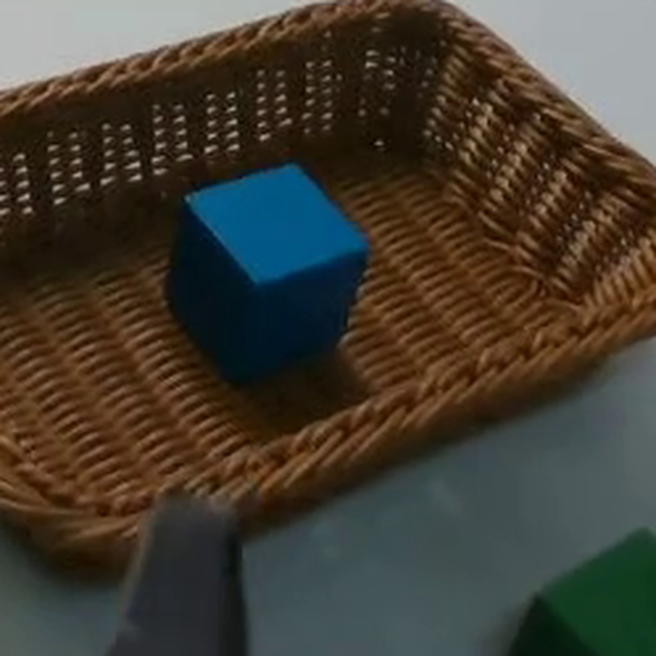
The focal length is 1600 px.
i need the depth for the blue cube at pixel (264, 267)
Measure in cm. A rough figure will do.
Around 55 centimetres.
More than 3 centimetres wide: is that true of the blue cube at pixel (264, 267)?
Yes
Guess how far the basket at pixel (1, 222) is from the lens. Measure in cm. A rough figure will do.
It's about 61 centimetres away.
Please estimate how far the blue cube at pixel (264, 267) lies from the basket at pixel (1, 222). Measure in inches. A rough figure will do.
~4 inches
